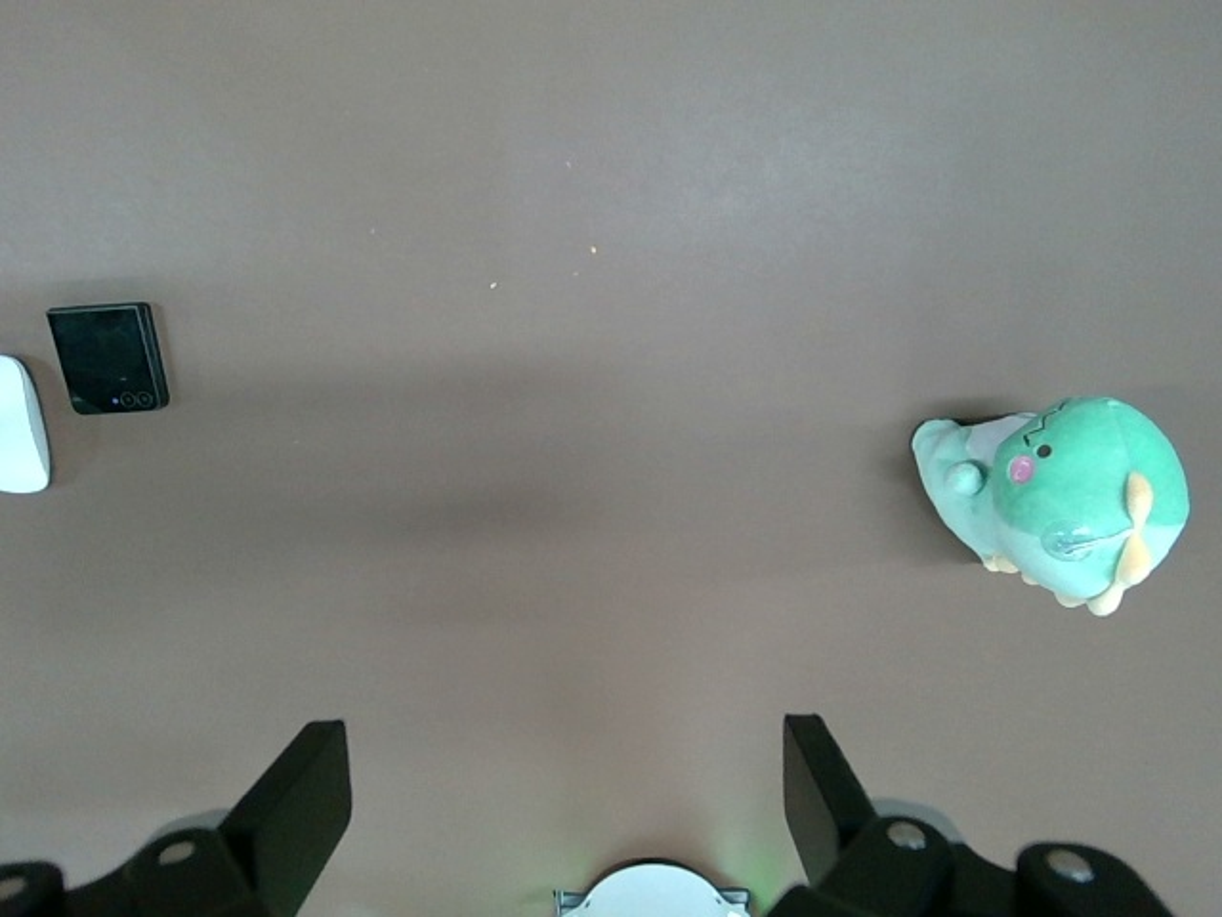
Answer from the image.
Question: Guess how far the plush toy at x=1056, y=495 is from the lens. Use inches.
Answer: Depth: 17.2 in.

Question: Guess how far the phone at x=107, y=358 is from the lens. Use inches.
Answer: Depth: 22.4 in.

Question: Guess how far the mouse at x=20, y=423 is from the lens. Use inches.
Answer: Depth: 22.9 in.

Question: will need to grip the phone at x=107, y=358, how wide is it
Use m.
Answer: About 0.076 m, judging by the image.

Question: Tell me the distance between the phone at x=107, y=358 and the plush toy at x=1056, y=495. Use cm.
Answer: Approximately 67.9 cm.

